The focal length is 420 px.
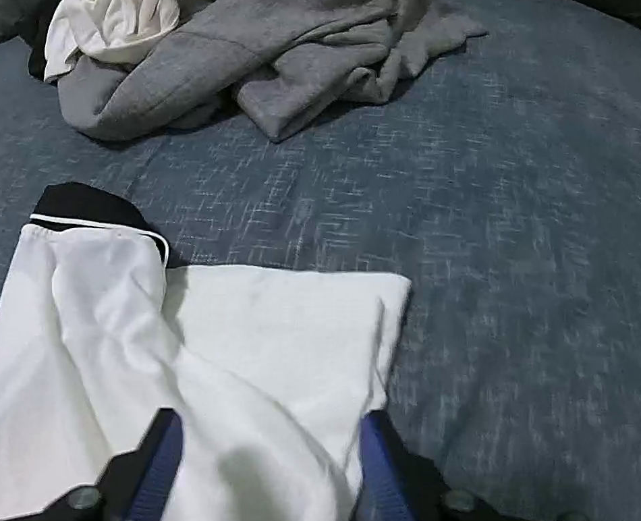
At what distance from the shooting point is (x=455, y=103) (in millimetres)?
287

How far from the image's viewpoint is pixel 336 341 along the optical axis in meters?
0.172

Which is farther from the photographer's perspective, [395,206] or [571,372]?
[395,206]

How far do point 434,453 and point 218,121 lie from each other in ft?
0.860

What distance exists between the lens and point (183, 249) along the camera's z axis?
0.723 ft

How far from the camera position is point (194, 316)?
0.605 ft

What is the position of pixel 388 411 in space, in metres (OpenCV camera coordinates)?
(0.029, 0.061, 0.161)

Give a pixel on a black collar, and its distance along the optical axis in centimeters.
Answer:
(90, 204), 20.4 centimeters

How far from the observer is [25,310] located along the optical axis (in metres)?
0.170

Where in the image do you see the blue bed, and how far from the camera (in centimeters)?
(542, 269), 19.5 centimeters

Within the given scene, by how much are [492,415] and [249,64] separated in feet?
0.872

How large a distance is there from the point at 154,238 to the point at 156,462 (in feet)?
0.430

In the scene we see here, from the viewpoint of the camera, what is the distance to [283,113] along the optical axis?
26.6cm

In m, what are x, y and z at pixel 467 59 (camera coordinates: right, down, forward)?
(0.137, -0.186, 0.332)

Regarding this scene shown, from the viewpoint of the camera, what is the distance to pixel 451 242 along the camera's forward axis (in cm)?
21.0

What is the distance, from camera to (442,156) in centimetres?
25.0

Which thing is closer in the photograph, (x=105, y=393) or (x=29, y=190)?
(x=105, y=393)

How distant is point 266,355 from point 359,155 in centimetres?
14.5

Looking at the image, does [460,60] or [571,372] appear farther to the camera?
[460,60]
